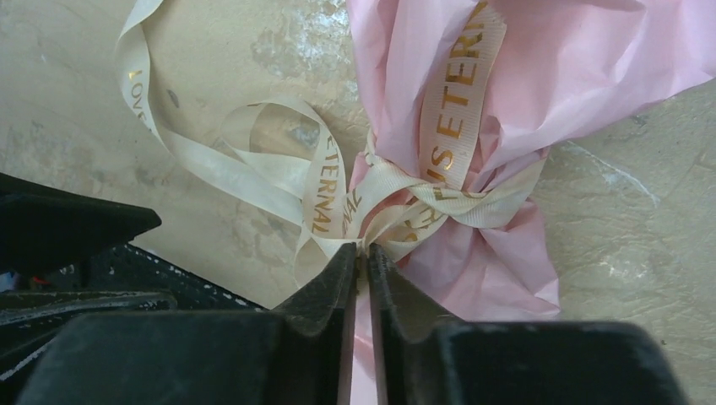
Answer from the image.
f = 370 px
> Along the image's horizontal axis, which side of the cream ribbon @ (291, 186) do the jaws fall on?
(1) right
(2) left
1
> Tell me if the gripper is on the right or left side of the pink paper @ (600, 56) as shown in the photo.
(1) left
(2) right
1
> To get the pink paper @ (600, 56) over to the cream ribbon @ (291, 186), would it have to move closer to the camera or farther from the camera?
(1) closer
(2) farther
2
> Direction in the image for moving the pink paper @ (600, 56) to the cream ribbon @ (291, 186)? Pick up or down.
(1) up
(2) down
2
